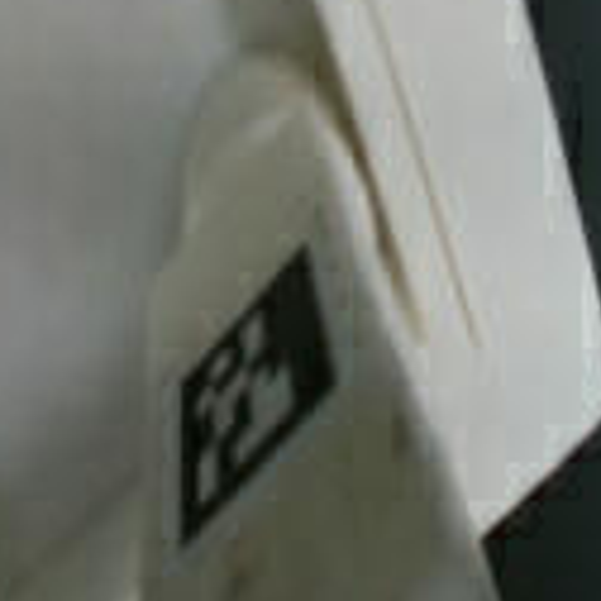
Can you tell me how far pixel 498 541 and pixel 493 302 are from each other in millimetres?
55

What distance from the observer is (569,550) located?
184 millimetres

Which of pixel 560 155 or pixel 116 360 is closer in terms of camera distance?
pixel 560 155

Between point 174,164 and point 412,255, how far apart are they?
0.048 meters

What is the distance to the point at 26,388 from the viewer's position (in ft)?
0.508

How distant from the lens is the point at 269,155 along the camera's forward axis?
0.126m

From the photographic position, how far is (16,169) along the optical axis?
0.472ft

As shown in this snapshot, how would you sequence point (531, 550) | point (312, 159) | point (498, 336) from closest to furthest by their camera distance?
point (312, 159), point (498, 336), point (531, 550)

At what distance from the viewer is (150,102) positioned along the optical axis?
144mm

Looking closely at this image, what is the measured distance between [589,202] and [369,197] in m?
0.057

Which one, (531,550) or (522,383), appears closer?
(522,383)

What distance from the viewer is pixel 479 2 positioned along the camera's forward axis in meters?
0.123

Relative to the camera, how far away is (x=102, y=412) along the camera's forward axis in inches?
6.21

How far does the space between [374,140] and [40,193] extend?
0.217 ft

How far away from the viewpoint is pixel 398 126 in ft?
0.422

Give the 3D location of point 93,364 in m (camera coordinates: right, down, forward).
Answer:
(-0.043, 0.008, 0.155)

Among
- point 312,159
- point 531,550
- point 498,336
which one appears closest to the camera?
point 312,159

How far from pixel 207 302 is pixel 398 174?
1.47 inches

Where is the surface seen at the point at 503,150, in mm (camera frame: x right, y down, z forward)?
(34, -14, 130)

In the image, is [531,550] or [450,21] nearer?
[450,21]

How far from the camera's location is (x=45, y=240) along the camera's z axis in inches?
5.83

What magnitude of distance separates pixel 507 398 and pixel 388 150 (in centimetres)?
3.6

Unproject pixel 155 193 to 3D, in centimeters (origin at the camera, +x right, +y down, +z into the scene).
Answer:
(-2.9, -1.2, 14.8)
